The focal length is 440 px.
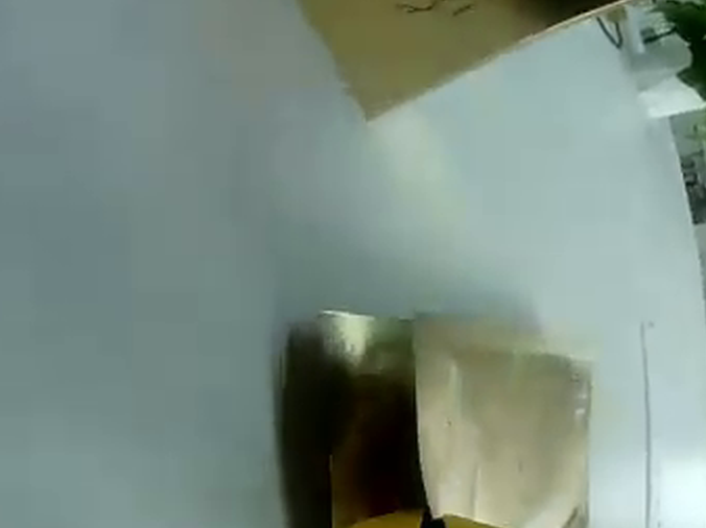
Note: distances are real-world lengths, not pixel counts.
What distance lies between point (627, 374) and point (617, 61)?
54.9 centimetres

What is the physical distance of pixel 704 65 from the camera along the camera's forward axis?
20.06 inches

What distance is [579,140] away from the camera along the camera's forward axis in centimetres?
35.0

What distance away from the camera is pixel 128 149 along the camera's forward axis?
0.117m

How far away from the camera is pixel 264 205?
144mm

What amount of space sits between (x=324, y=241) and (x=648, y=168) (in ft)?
2.012

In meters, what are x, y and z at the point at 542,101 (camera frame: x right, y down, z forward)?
(0.143, -0.133, 0.314)

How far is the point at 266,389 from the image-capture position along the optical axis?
13.0 centimetres

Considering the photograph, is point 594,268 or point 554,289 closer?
point 554,289

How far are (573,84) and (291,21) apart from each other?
33.5 centimetres

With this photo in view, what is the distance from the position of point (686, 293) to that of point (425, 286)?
67.5cm

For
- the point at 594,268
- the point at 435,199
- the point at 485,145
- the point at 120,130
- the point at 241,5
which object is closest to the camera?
the point at 120,130

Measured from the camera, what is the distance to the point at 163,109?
0.126 metres

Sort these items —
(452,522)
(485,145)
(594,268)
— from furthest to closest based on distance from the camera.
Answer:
(594,268) > (485,145) > (452,522)

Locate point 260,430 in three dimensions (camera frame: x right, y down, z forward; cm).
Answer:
(-3.0, 4.9, 12.5)

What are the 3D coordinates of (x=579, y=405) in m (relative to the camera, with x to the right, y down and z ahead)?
(0.108, 0.069, 0.186)

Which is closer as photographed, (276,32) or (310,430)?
(310,430)

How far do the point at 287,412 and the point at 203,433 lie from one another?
2.9 centimetres

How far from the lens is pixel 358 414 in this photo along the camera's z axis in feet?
0.438

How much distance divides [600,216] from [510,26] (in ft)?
0.909

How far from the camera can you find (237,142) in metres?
0.141

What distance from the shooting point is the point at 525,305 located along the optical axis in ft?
0.764

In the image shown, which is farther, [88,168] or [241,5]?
[241,5]
